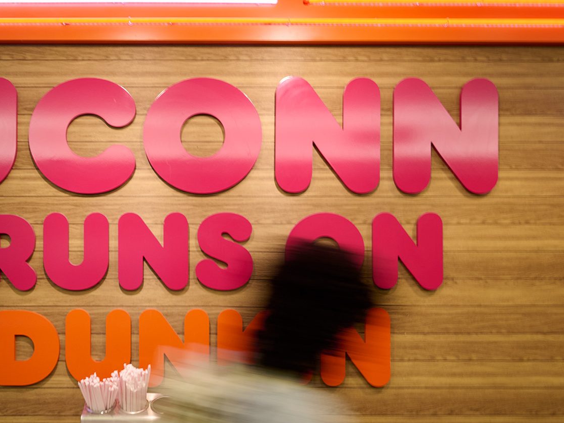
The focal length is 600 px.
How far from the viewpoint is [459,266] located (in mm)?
3065

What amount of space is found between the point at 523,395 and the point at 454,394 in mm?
347

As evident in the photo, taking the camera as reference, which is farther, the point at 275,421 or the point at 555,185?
the point at 555,185

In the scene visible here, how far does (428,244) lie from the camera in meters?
3.02

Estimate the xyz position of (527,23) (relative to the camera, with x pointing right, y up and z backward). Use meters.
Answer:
(1.17, 0.90, -3.17)

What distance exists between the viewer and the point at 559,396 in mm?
3090

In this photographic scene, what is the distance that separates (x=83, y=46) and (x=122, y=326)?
54.7 inches

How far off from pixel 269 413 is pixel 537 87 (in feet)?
8.14

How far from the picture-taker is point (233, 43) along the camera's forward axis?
299 cm

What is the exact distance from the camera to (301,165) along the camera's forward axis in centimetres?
296

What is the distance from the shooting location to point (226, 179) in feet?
9.53

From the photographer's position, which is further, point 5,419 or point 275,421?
point 5,419

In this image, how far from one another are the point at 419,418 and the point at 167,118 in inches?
75.0

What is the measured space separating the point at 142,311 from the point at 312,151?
3.73ft

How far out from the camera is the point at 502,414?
3.03 meters

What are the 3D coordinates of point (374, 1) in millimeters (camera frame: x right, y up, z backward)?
(426, 1010, -3057)

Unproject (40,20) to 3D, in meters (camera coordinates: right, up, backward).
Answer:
(-1.18, 0.93, -2.85)

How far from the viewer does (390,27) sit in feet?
10.1

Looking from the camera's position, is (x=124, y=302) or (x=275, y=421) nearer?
(x=275, y=421)

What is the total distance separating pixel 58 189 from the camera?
9.27ft

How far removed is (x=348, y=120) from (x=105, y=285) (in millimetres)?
1437
